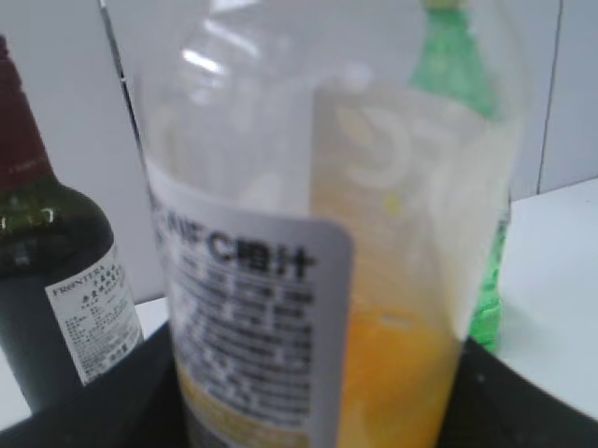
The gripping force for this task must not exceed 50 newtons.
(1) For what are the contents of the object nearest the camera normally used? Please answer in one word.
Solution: Drinking
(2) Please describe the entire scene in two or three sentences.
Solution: A clear bottle containing orange liquid and bearing a pale label stands very close to the camera, between the dark, blurred shapes at the lower edge. A dark wine bottle with a red neck and a white label is on the left, and a green bottle is partly hidden behind the clear one. The surface and background are plain and pale.
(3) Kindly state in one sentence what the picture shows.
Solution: The picture shows a close view of a clear bottle of orange liquid, with a dark wine bottle and a green bottle behind it.
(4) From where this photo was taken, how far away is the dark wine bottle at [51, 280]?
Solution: The dark wine bottle at [51, 280] sits 7.2 inches from the camera.
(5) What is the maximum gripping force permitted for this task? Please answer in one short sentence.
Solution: The maximum permitted gripping force is 50 newtons.
